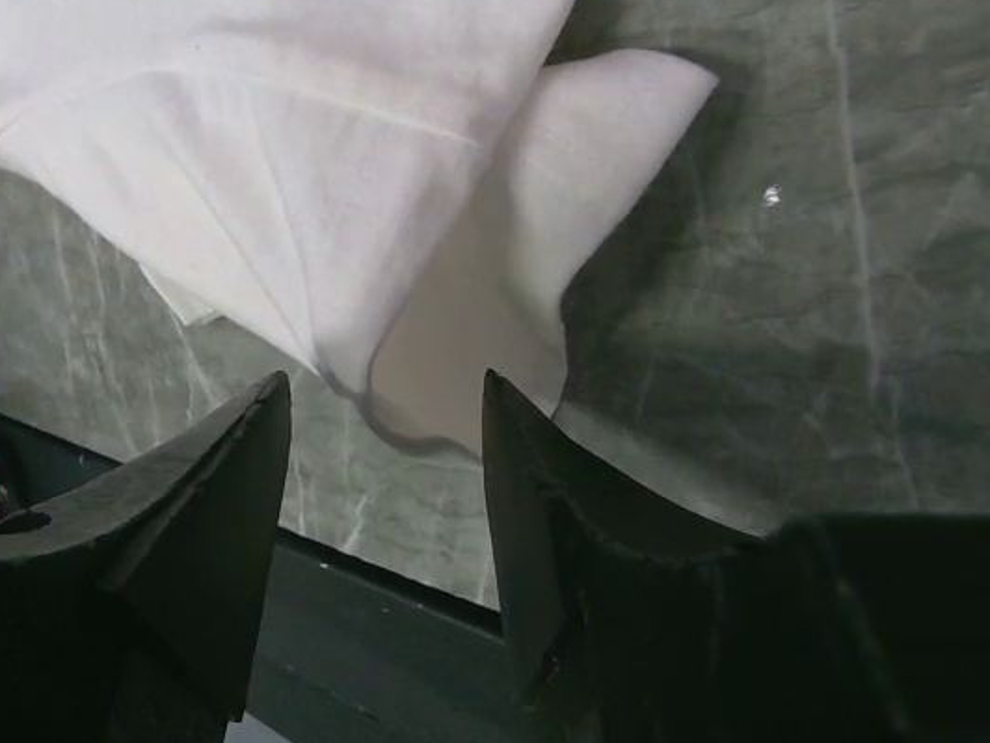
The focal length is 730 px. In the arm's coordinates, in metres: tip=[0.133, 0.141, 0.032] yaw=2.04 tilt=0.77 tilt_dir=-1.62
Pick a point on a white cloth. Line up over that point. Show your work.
White cloth: pixel (265, 66)
Going straight down, the gripper lands at: (392, 384)
Error right in the image ~ -0.044 m
Error up in the image ~ 0.056 m
Image right, in the arm's axes = (cos(yaw), sin(yaw)) = (cos(2.04), sin(2.04)) = (-0.452, 0.892)
Image up, in the arm's axes = (-sin(yaw), cos(yaw)) = (-0.892, -0.452)
Move = error right * image right + error up * image up = -0.044 * (-0.452, 0.892) + 0.056 * (-0.892, -0.452) = (-0.030, -0.065) m
New position = tip + move = (0.133, 0.141) + (-0.030, -0.065) = (0.103, 0.076) m
Length of the move = sqrt((-0.030)**2 + (-0.065)**2) = 0.072 m
Lined up before the move (within 0.02 m)? 0.072 >= 0.02, so no
